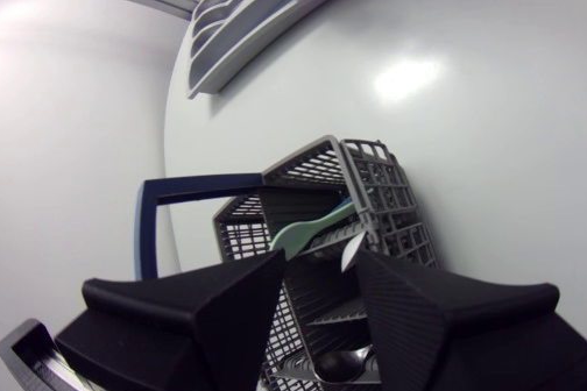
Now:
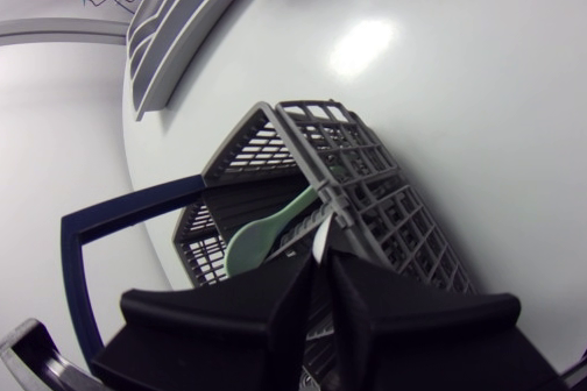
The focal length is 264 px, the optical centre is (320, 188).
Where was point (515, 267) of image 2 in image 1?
hidden
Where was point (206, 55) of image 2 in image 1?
[270, 57]
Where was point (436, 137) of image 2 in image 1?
[452, 188]
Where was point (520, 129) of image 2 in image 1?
[522, 198]
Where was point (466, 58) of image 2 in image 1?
[494, 128]
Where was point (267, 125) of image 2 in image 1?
[328, 151]
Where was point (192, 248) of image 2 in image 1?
[228, 229]
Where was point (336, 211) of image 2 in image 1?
[368, 230]
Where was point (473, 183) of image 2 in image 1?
[473, 233]
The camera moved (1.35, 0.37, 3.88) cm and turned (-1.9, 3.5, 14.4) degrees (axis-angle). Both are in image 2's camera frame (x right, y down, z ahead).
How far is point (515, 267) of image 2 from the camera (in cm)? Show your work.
In image 1: hidden, so can't triangulate
Depth by eye ≈ 15.8 cm
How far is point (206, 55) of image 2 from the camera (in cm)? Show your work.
In image 1: (270, 57)
Lens distortion: too large to triangulate
Depth by eye ≈ 31.9 cm
